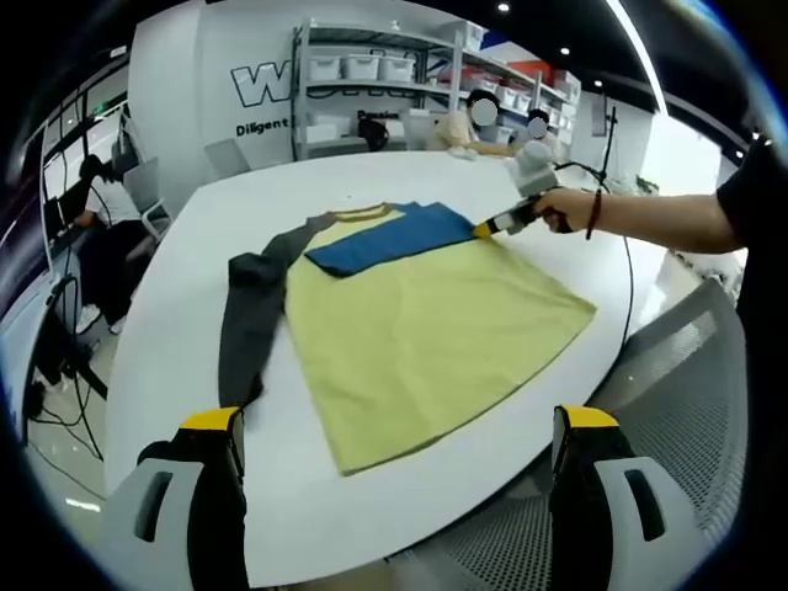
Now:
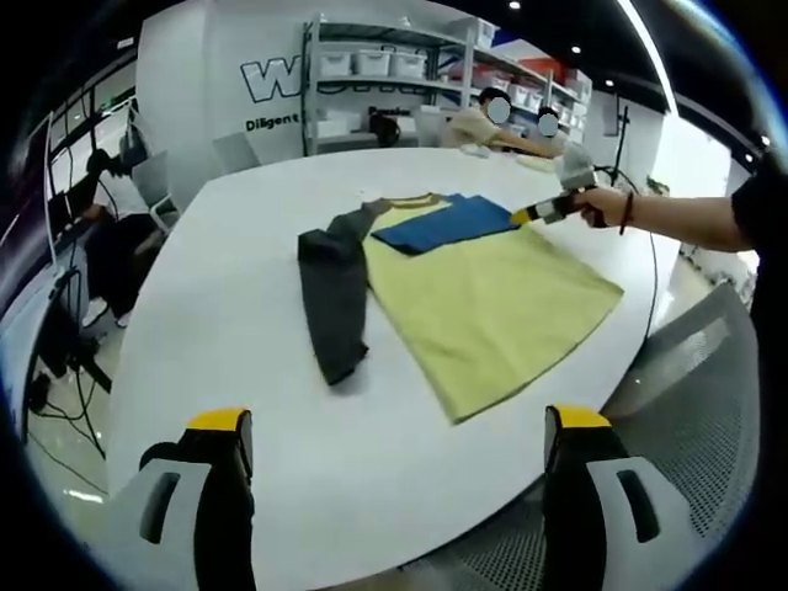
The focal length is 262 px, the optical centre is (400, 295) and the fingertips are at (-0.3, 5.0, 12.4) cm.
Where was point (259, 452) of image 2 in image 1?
[248, 454]
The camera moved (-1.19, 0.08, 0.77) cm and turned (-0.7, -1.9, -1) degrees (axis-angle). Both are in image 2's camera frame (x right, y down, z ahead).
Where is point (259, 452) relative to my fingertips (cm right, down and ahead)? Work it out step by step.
Match in image 1: (248, 454)
Lens distortion: too large to triangulate
Depth ≈ 15.2 cm
Right of the camera ≈ -10.8 cm
Down from the camera ≈ 12.0 cm
From the fingertips = (right, down, depth) - fingertips = (-10.8, 12.0, 15.2) - (-0.3, 5.0, 12.4) = (-10.5, 7.0, 2.8) cm
Is that point where the fingertips would close? no
